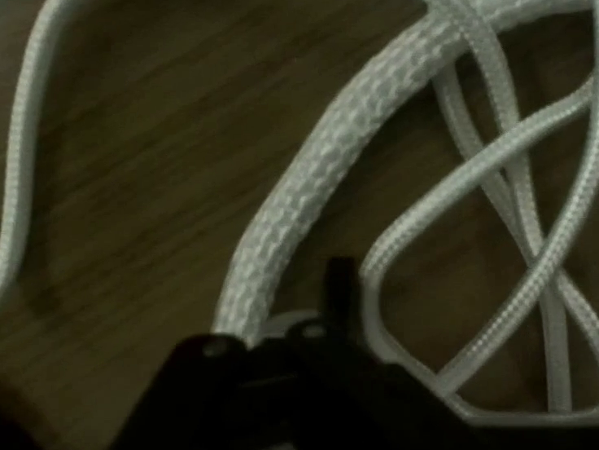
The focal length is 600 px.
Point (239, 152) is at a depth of 166 millimeters.
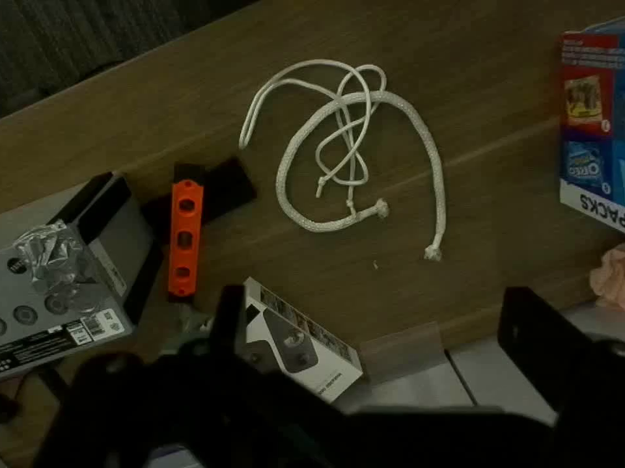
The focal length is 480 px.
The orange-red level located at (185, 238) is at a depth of 681 millimeters.
